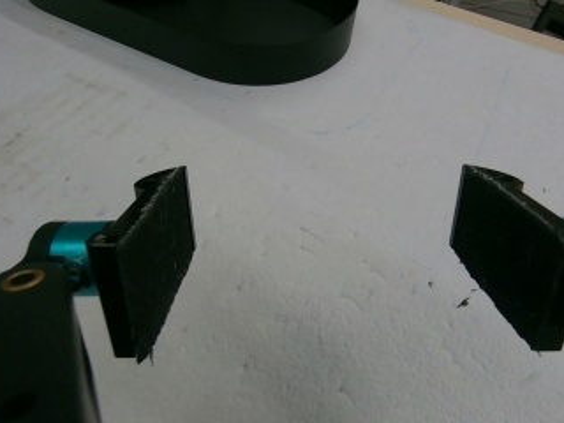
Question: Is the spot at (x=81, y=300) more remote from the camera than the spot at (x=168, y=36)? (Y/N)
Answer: N

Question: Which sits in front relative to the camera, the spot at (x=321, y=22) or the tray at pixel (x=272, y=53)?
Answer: tray at pixel (x=272, y=53)

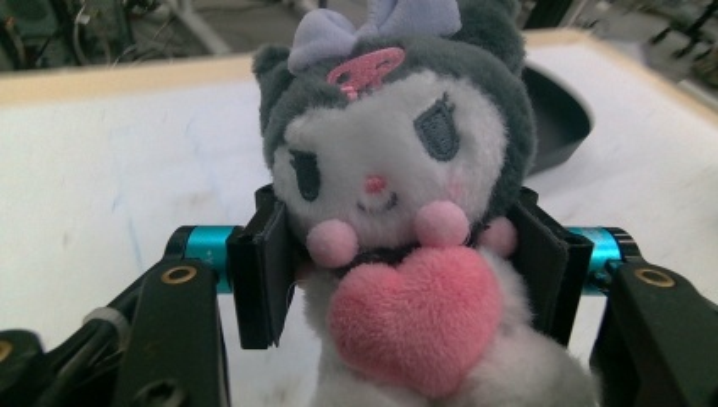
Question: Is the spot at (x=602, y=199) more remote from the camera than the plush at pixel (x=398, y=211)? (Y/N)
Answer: Y

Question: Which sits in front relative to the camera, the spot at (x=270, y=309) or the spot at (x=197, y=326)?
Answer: spot at (x=197, y=326)

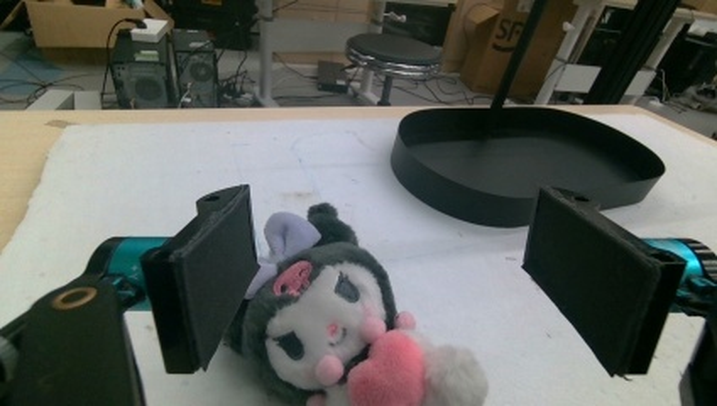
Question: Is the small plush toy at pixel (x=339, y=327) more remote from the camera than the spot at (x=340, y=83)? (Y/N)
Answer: N

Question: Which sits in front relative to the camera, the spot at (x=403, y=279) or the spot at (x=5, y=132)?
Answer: spot at (x=403, y=279)

